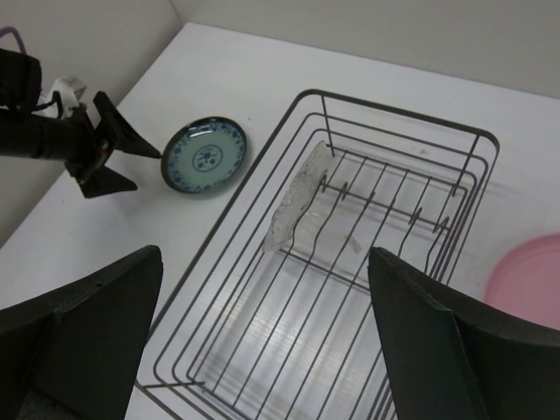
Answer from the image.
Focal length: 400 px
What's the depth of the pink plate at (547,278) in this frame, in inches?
17.3 in.
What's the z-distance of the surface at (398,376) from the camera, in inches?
4.4 in.
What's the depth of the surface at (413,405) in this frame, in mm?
100 mm.
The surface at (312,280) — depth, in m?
0.511 m.
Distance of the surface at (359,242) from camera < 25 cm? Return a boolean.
False
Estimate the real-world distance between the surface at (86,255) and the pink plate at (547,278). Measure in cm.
63.7 cm.
